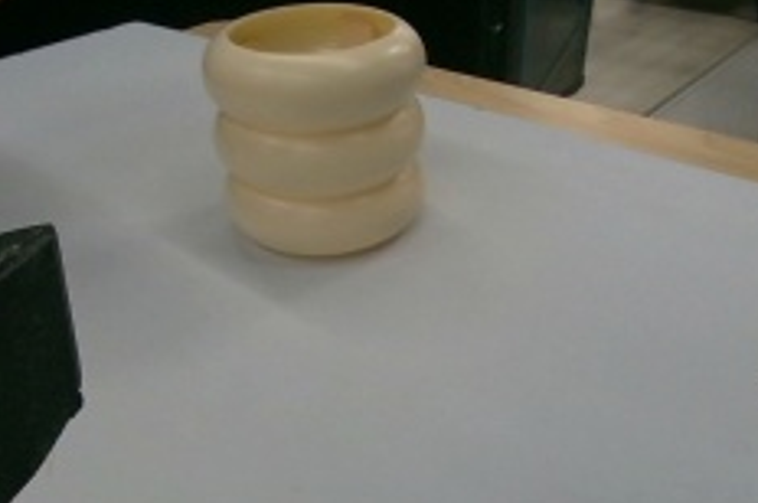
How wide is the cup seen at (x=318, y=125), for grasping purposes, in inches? 3.8 inches
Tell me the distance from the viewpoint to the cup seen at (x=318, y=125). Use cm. 30.4 centimetres
